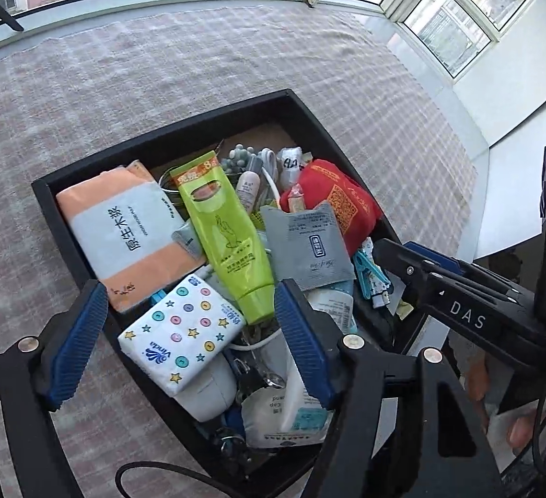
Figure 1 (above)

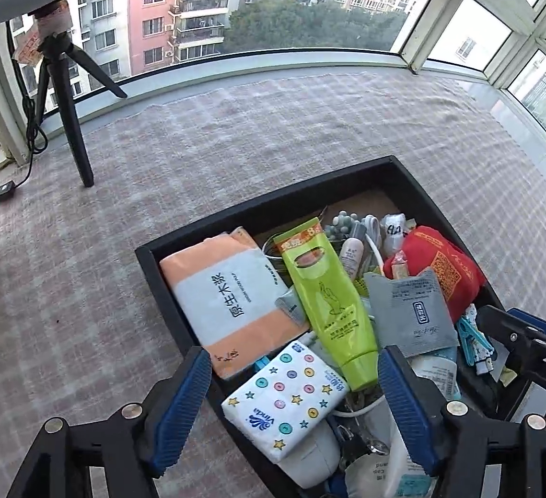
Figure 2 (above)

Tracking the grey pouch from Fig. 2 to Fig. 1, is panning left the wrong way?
No
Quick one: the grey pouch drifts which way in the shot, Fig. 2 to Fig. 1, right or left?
Left
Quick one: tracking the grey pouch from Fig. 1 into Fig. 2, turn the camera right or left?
Right
